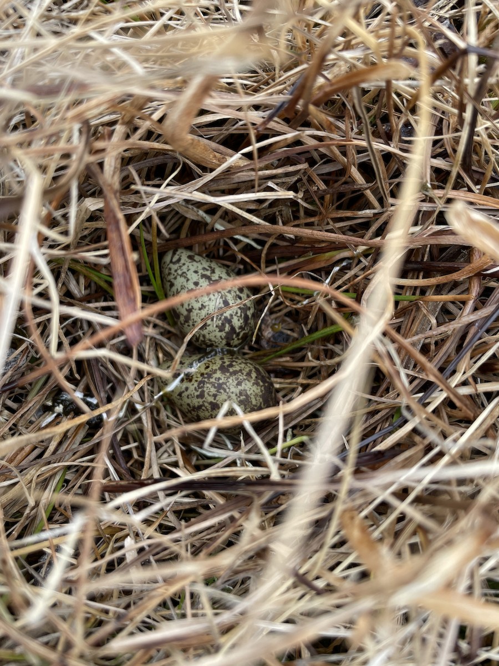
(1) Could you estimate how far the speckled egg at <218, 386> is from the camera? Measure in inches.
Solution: 8.6 inches.
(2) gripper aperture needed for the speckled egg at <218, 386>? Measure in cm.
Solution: 2.4 centimeters.
